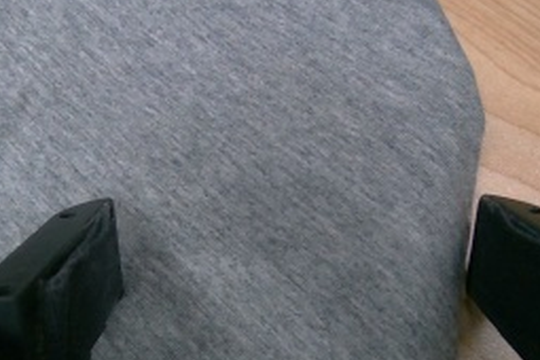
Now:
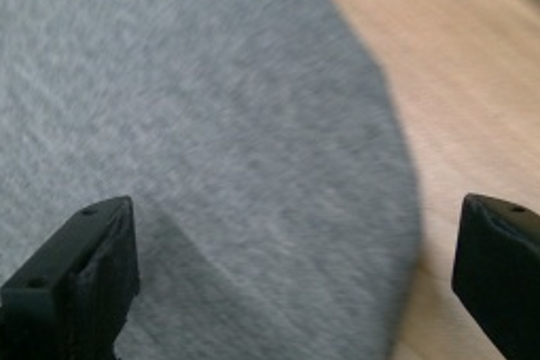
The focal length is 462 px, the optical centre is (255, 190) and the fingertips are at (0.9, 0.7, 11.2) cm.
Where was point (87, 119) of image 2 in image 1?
[144, 33]
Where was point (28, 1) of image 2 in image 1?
out of view
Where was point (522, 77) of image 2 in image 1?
out of view
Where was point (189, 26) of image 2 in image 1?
out of view
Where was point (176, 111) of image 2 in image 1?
[233, 22]
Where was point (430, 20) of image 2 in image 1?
out of view
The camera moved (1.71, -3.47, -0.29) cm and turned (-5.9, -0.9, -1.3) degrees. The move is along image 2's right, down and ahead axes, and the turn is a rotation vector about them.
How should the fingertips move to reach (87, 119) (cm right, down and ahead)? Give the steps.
Match in image 1: (144, 33)
Lens distortion: small
With the camera's turn undone = (144, 33) rotated by (5.9, 0.9, 1.3) degrees = (151, -24)
Shift in y = -24 - 119 = -143 px
Pixels from centre = -24 - 190 = -214 px
Depth = (focal length * move down - pixels from centre * move ahead) / shift = (462 * (-3.47) - (-214) * (-0.29)) / (-143) = (-1603.14 - 62.06) / (-143) = -1665.2 / (-143) = 11.6 cm
Right of the camera = (x - centre x) * depth / focal length = (87 - 255) * 11.6 / 462 = -4.2 cm
Down from the camera = (y - centre y) * depth / focal length = (119 - 190) * 11.6 / 462 = -1.8 cm
Offset = (right, down, depth) - fingertips = (-4.2, -1.8, 11.6) - (0.9, 0.7, 11.2) = (-5.1, -2.5, 0.4) cm
Would the fingertips close on that exact spot? no
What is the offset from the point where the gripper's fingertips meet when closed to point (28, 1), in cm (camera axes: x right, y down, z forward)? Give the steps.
Match in image 1: out of view, so can't triangulate
Estimated depth ~ 12.5 cm
Right of the camera = (x - centre x) * depth / focal length = (28 - 255) * 12.5 / 462 = -6.1 cm
Down from the camera = (y - centre y) * depth / focal length = (1 - 190) * 12.5 / 462 = -5.1 cm
Offset = (right, down, depth) - fingertips = (-6.1, -5.1, 12.5) - (0.9, 0.7, 11.2) = (-7.0, -5.8, 1.3) cm
Would the fingertips close on that exact spot? no
